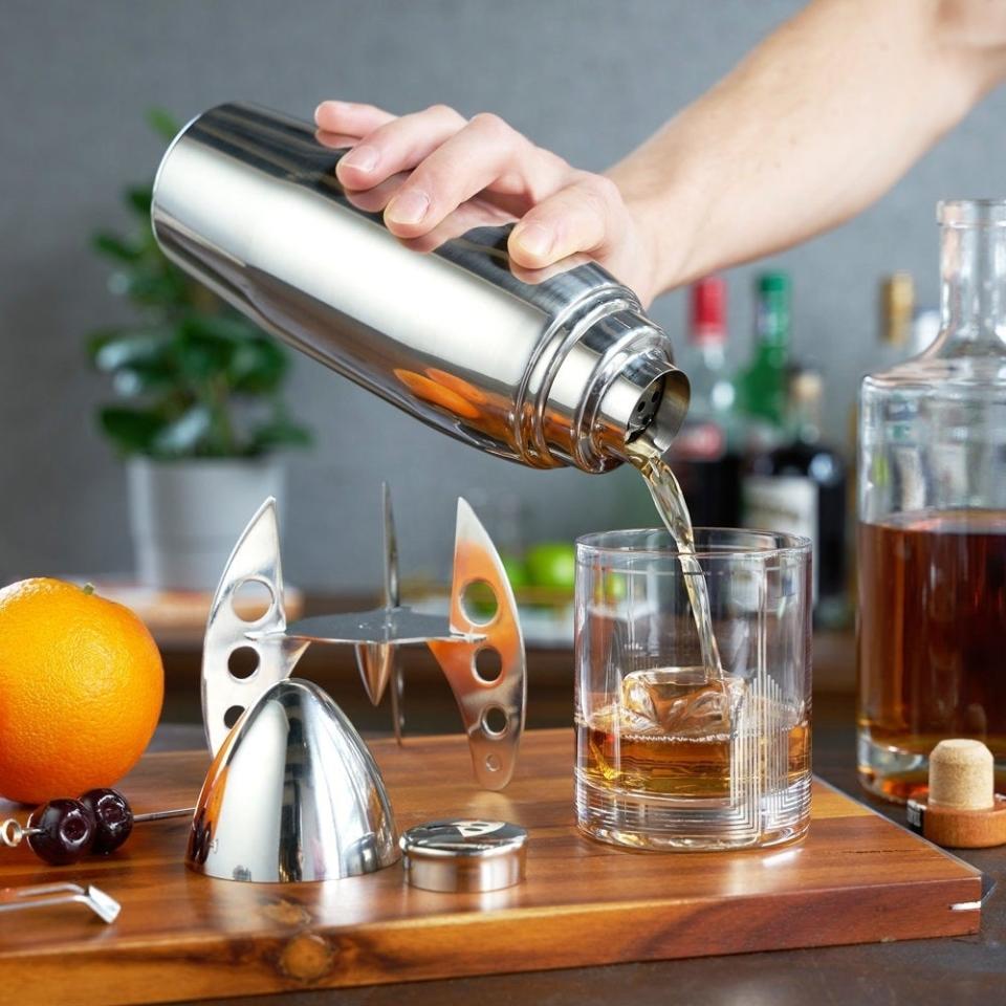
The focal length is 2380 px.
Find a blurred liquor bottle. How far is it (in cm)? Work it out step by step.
Location: (805, 494)
Opposite edges: (790, 372), (828, 624)
Size in the image = √((828 − 790)² + (624 − 372)²) = 255 px
Actual size ≈ 17.5 cm
Depth = focal length × actual size / size in the image = 2380 × 17.5 / 255 = 163.3 cm
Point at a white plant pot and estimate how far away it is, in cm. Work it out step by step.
Location: (194, 515)
Opposite edges: (135, 561), (269, 460)
Size in the image = √((269 − 135)² + (561 − 460)²) = 168 px
Actual size ≈ 11.9 cm
Depth = focal length × actual size / size in the image = 2380 × 11.9 / 168 = 168.6 cm
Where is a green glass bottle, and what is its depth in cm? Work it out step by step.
Location: (768, 359)
Opposite edges: (762, 441), (774, 271)
Size in the image = √((774 − 762)² + (441 − 271)²) = 170 px
Actual size ≈ 12.4 cm
Depth = focal length × actual size / size in the image = 2380 × 12.4 / 170 = 173.6 cm
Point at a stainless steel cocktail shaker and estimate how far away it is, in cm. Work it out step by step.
Location: (412, 301)
Opposite edges: (160, 171), (672, 435)
Size in the image = √((672 − 160)² + (435 − 171)²) = 576 px
Actual size ≈ 23.2 cm
Depth = focal length × actual size / size in the image = 2380 × 23.2 / 576 = 95.9 cm
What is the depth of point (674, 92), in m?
1.79
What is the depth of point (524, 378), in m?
0.93
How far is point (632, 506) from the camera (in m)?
1.80
